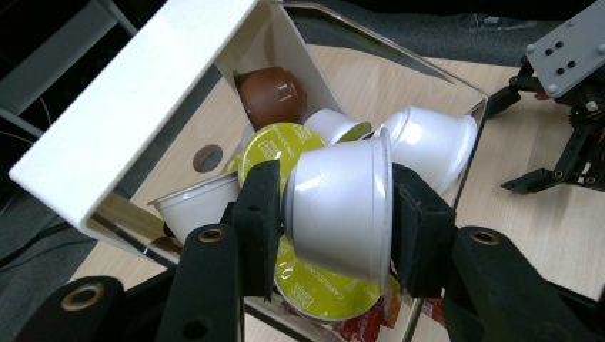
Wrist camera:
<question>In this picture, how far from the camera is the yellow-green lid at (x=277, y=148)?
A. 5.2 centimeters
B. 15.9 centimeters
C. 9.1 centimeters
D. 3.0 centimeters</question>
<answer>B</answer>
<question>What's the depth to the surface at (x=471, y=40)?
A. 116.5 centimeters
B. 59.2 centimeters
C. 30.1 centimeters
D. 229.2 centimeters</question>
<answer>A</answer>
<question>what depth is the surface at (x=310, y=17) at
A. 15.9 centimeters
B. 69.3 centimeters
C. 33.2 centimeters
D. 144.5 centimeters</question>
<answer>A</answer>
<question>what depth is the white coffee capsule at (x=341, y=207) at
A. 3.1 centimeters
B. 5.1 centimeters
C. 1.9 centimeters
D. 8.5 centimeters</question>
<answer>D</answer>
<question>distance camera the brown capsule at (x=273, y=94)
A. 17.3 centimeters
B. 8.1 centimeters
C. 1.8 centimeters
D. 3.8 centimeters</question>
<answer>A</answer>
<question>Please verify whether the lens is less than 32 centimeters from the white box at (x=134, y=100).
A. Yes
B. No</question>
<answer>A</answer>
